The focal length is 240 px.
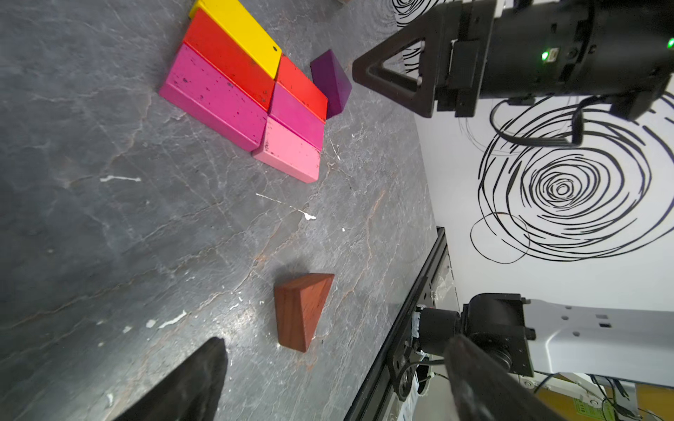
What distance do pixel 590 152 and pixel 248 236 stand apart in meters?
0.61

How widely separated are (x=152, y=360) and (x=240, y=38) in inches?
7.56

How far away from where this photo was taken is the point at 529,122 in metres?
0.47

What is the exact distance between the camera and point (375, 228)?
1.068ft

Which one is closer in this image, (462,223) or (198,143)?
(198,143)

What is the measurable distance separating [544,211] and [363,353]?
1.621ft

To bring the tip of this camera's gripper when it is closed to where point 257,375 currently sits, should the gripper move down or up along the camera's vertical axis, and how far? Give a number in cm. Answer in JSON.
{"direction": "down", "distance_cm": 5.5}

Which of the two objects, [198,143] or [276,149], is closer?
[198,143]

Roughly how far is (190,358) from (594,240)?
2.260ft

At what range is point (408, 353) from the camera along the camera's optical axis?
1.072 feet

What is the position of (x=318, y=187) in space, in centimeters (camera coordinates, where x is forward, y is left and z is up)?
(23.8, 1.6, 2.4)

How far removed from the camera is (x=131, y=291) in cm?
11.6

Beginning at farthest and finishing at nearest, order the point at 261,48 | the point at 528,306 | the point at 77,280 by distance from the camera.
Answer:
the point at 528,306, the point at 261,48, the point at 77,280

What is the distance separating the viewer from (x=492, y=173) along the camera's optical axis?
1.732 ft

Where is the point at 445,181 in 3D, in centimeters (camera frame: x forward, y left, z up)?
(58.3, -27.6, 7.3)

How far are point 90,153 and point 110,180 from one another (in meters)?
0.01

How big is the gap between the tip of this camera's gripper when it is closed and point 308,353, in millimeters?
128

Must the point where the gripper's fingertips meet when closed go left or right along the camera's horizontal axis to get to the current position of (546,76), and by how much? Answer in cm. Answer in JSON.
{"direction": "right", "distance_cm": 14.6}

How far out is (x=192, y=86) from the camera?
13.5cm

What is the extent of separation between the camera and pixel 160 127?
133mm

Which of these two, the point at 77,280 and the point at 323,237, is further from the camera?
the point at 323,237

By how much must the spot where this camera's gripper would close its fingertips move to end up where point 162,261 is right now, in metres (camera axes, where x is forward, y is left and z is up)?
(0.032, 0.093, 0.026)

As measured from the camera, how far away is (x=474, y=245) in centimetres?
59.3

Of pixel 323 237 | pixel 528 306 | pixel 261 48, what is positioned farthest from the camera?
pixel 528 306

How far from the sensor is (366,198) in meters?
0.32

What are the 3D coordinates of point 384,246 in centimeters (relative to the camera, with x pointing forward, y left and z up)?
(33.9, -7.2, -4.5)

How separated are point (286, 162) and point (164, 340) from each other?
12.9cm
